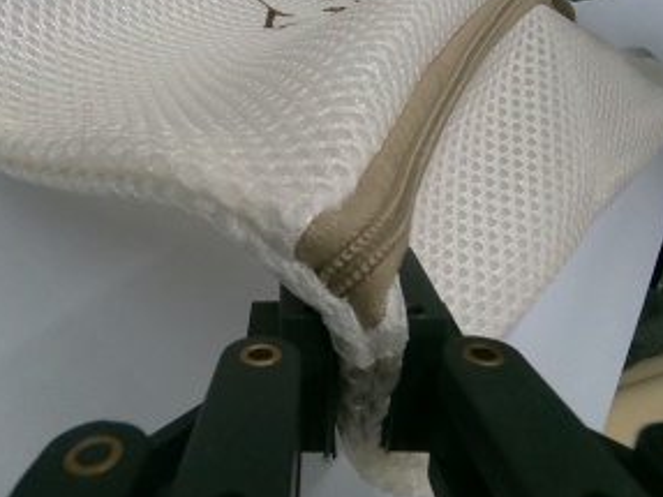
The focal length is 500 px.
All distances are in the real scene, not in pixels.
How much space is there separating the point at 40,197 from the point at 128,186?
62 mm

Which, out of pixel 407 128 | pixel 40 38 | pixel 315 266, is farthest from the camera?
pixel 40 38

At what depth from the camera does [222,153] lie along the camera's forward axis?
0.079 metres

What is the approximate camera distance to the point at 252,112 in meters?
0.091

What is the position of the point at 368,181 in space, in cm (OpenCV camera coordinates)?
(0.6, -1.1, 8.4)

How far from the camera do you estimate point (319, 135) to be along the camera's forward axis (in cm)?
8.4

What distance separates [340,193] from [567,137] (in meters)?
0.117

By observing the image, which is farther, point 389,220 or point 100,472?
point 389,220

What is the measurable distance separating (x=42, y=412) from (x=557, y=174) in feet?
0.501

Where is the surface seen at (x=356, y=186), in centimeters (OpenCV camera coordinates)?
(0.4, -1.0, 8.2)

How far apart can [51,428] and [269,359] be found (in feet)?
0.205

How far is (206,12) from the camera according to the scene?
174 mm

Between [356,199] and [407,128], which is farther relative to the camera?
[407,128]

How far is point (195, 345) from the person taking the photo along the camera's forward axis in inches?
4.76

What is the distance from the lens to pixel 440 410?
0.073 meters

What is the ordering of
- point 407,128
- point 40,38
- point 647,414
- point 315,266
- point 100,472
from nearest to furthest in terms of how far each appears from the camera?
point 100,472
point 315,266
point 407,128
point 40,38
point 647,414

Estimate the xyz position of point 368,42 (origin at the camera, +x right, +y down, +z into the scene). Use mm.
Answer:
(7, -43, 105)

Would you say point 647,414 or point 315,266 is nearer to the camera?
point 315,266

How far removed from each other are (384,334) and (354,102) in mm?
42

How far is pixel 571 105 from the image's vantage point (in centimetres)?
17.1

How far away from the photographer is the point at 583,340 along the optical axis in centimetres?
17.1

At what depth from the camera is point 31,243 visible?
0.117 metres

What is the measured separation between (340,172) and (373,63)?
3.3 centimetres
